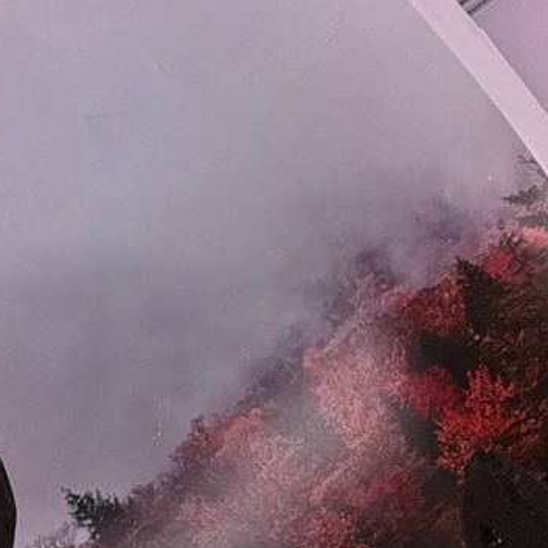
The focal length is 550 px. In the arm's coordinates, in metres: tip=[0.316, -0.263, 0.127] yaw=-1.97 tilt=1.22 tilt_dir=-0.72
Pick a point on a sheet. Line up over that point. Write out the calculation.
Sheet: at (201, 228)
Spot straight below the gripper: (25, 522)
Gap right in the image ≈ 0.036 m
Gap up in the image ≈ 0.113 m
Image right, in the arm's axes = (cos(yaw), sin(yaw)) = (cos(-1.97), sin(-1.97)) = (-0.389, -0.921)
Image up, in the arm's axes = (-sin(yaw), cos(yaw)) = (0.921, -0.389)
Move = gap right × image right + gap up × image up = 0.036 × (-0.389, -0.921) + 0.113 × (0.921, -0.389) = (0.090, -0.077) m
Goal = tip + move = (0.316, -0.263) + (0.090, -0.077) = (0.406, -0.340) m
Length of the move = √(0.090² + (-0.077)²) = 0.118 m
Lined up before moving (within 0.02 m)? 0.118 ≥ 0.02, so no
